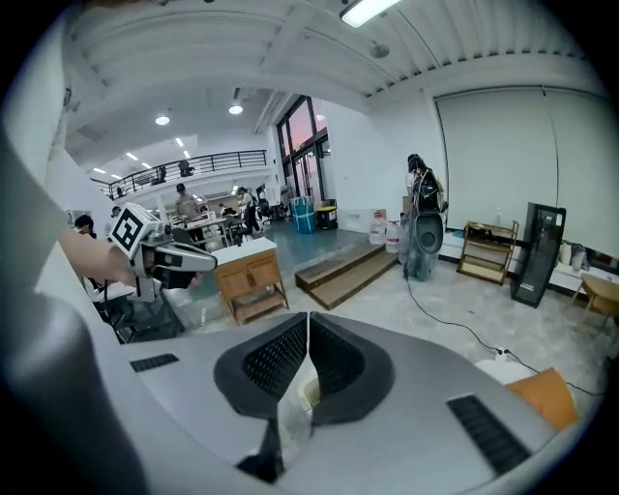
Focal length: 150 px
[request] distance from camera to pixel (351, 120)?
A) 9.56 m
B) 2.48 m
C) 4.87 m
D) 18.78 m
[reply] B)
[request] Need depth of pixel (299, 303) from the camera.
A) 5.92 m
B) 1.63 m
C) 3.11 m
D) 11.26 m
[reply] B)
[request] How far off is pixel (351, 120) from pixel (324, 194)?
A) 1.15 m
B) 2.25 m
[reply] B)
[request] How far back from the lens is pixel (197, 166)?
A) 3.74 m
B) 5.24 m
[reply] B)
[request] Work out how far pixel (352, 218) is from the camera's viewpoint.
A) 3.13 m
B) 6.25 m
[reply] A)
[request] What's the depth to pixel (223, 182)?
A) 6.27 m
B) 10.63 m
[reply] A)
[request] For pixel (324, 194) and pixel (382, 211), which is farther from the camera?
A) pixel (324, 194)
B) pixel (382, 211)
[reply] A)
[request] In the actual world, pixel (382, 211) is how far from pixel (197, 166)?
A) 7.59 m
B) 12.50 m
[reply] A)
